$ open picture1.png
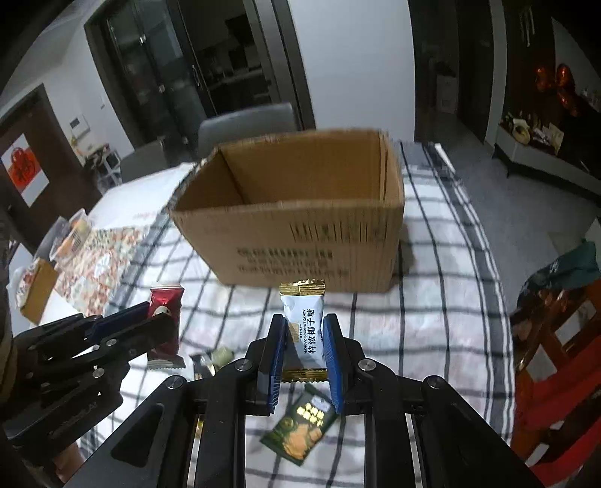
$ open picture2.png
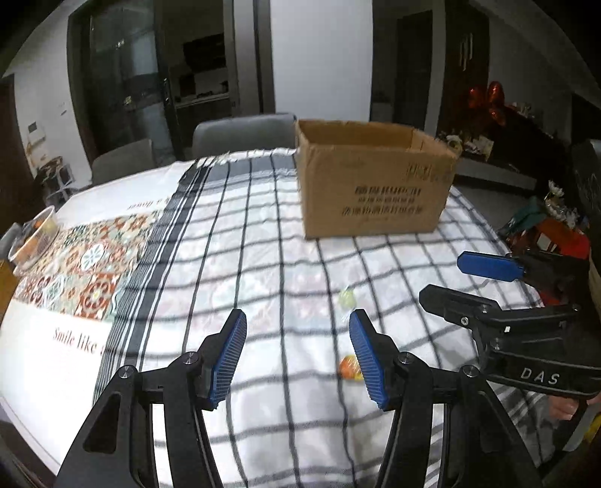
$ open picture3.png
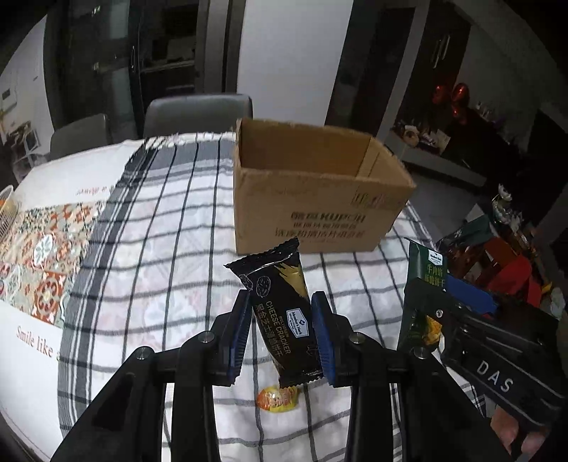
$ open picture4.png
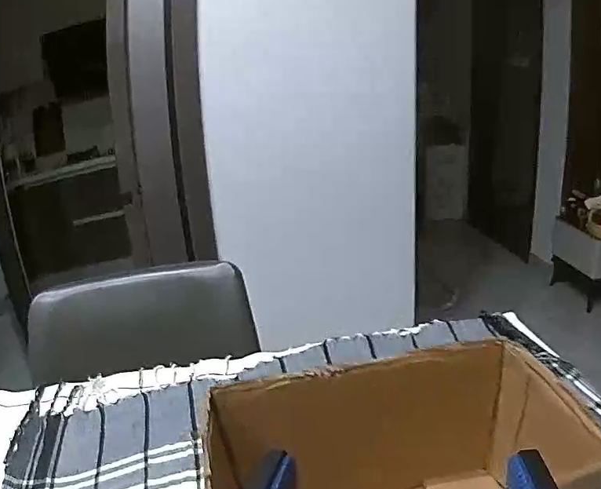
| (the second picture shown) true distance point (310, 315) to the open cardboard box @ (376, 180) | 19.0 centimeters |
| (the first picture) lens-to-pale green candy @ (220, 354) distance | 25.4 centimeters |
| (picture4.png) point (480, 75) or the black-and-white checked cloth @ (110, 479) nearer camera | the black-and-white checked cloth @ (110, 479) |
